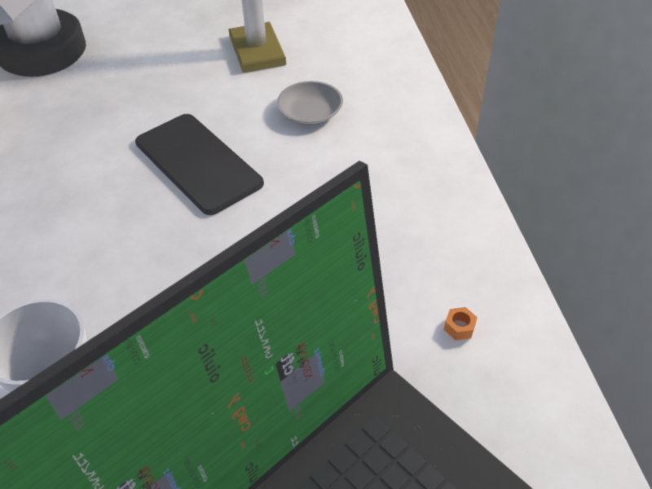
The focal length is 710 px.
| distance to the bowl at pixel (310, 102) minus distance to the nut at pixel (463, 317) (m) | 0.22 |
| larger camera distance the phone at pixel (200, 164) or point (85, 34) | point (85, 34) |
| point (297, 231) z distance from camera (m) | 0.45 |
| more distant: point (354, 439) or point (68, 364) | point (354, 439) |
| point (18, 135) distance from lens (m) | 0.84 |
